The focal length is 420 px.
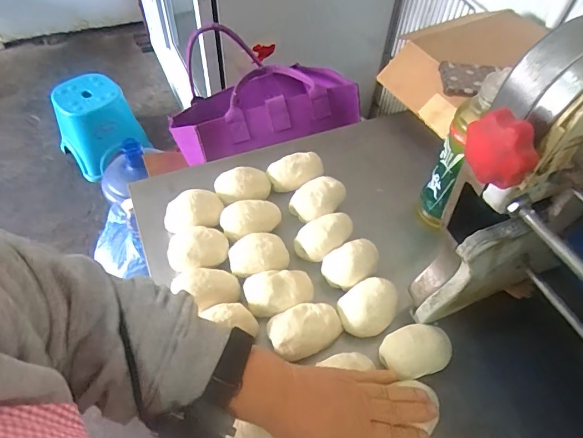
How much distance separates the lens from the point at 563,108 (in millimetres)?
239

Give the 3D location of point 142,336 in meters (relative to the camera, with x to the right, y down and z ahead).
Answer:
(-0.112, 0.088, 0.318)

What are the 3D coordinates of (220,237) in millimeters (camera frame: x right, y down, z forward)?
(-91, 24, 540)

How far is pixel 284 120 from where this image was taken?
2.476ft

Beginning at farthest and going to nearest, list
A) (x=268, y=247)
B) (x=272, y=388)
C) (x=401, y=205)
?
(x=401, y=205), (x=268, y=247), (x=272, y=388)

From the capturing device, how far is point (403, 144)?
703 millimetres

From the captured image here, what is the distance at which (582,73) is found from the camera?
23.2 cm

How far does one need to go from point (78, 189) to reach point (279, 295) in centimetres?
148.7

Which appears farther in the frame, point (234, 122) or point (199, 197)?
point (234, 122)

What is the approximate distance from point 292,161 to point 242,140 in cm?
18.0

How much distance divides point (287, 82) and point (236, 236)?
0.400 meters

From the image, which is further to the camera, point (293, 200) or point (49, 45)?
point (49, 45)

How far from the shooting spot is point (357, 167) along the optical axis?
0.663 metres

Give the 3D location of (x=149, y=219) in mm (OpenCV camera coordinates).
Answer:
(-213, 0, 638)

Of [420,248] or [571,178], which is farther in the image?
[420,248]

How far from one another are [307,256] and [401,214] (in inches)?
6.92

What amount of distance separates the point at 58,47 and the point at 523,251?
2.395 m

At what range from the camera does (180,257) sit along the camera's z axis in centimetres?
52.4

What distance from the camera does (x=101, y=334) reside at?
0.304 metres

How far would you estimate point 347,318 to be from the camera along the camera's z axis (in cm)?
48.6

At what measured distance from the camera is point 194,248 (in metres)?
0.520

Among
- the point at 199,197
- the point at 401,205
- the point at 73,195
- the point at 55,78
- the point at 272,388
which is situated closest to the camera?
the point at 272,388

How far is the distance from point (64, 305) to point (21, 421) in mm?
107
